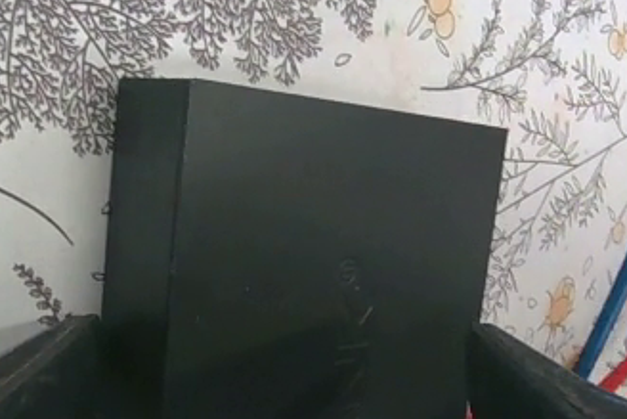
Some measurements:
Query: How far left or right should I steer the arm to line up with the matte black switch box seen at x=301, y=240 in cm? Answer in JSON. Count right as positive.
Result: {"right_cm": 0.4}
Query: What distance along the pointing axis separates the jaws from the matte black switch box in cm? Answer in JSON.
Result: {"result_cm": 1.4}
